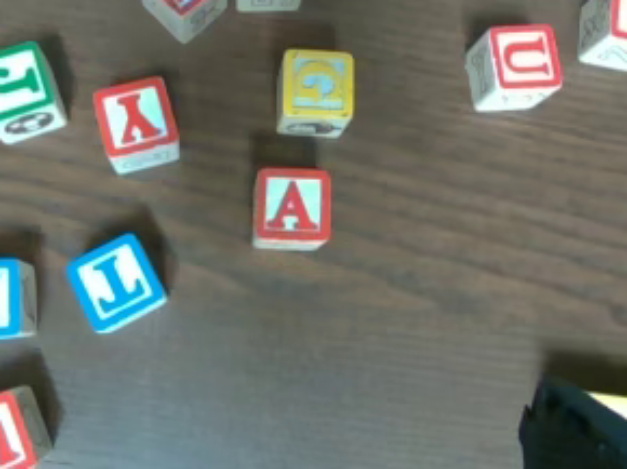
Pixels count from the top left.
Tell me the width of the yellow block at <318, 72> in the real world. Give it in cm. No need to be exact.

3 centimetres

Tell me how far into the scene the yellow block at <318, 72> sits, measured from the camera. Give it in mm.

302 millimetres

